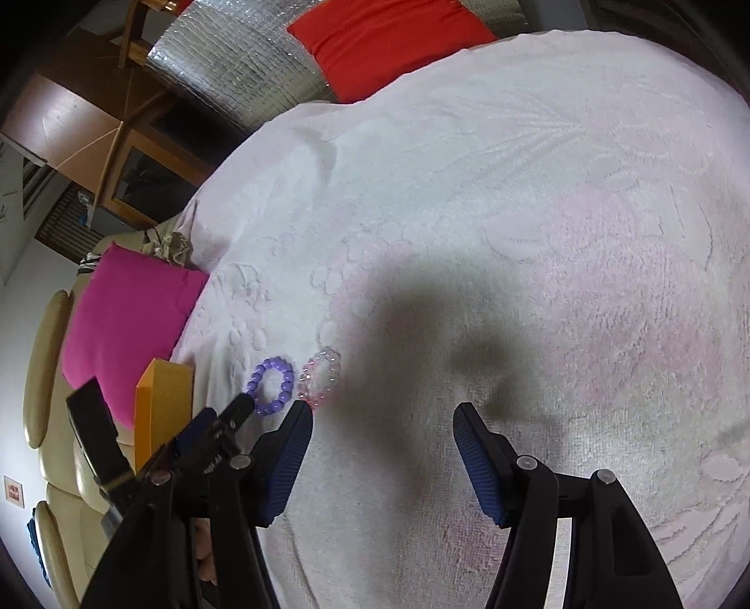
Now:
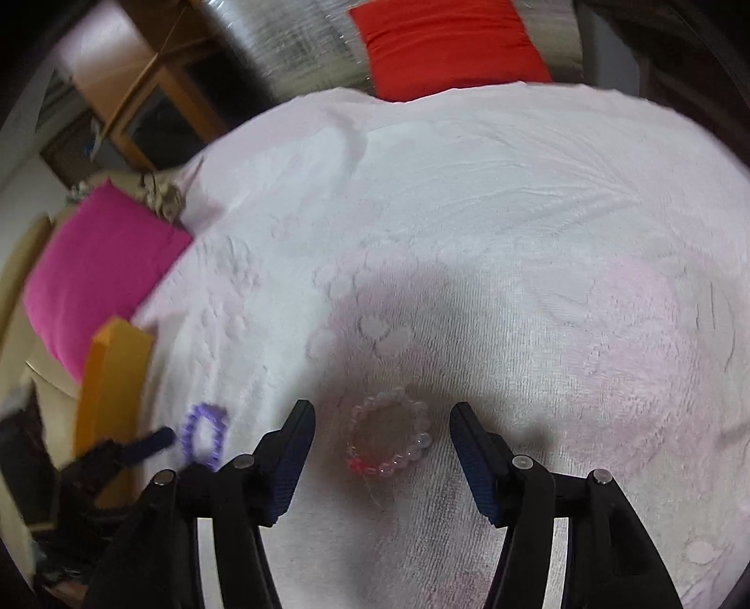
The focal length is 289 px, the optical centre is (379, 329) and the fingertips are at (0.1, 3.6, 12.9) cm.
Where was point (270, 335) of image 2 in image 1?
[287, 338]
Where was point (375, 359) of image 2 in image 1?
[368, 333]
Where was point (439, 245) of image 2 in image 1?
[402, 225]
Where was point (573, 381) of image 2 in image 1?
[536, 311]
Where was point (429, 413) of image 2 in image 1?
[417, 368]
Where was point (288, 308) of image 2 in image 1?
[297, 311]
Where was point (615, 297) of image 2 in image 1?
[565, 225]
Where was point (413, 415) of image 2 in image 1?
[406, 372]
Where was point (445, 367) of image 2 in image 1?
[423, 325]
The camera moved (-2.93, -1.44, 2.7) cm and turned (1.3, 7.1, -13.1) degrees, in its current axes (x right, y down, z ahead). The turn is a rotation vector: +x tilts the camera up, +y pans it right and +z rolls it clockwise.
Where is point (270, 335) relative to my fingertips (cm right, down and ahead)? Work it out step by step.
Same point in image 1: (287, 338)
Lens distortion: small
Corrected for the turn = (287, 338) rotated by (-1.3, -7.1, 13.1) degrees = (246, 319)
Parallax in x = 246 - 270 = -24 px
Pixels from centre = 246 - 379 = -133 px
Depth = (focal length * move right - pixels from centre * move ahead) / parallax = (289 * (-2.93) - (-133) * 2.7) / (-24) = (-846.77 - (-359.1)) / (-24) = -487.67 / (-24) = 20.3 cm
Right of the camera ~ -8.1 cm
Down from the camera ~ 0.4 cm
From the fingertips = (right, down, depth) - fingertips = (-8.1, 0.4, 20.3) - (0.1, 3.6, 12.9) = (-8.2, -3.2, 7.4) cm
Would closing now pinch that exact spot? no
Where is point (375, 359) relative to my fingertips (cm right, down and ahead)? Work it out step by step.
Same point in image 1: (368, 333)
Lens distortion: small
Corrected for the turn = (368, 333) rotated by (-1.3, -7.1, 13.1) degrees = (331, 333)
Parallax in x = 331 - 375 = -44 px
Pixels from centre = 331 - 379 = -48 px
Depth = (focal length * move right - pixels from centre * move ahead) / parallax = (289 * (-2.93) - (-48) * 2.7) / (-44) = (-846.77 - (-129.6)) / (-44) = -717.17 / (-44) = 16.3 cm
Right of the camera = (x - centre x) * depth / focal length = (375 - 379) * 16.3 / 289 = -0.2 cm
Down from the camera = (y - centre y) * depth / focal length = (359 - 329) * 16.3 / 289 = 1.7 cm
From the fingertips = (right, down, depth) - fingertips = (-0.2, 1.7, 16.3) - (0.1, 3.6, 12.9) = (-0.3, -1.9, 3.4) cm
Would closing now pinch that exact spot? no
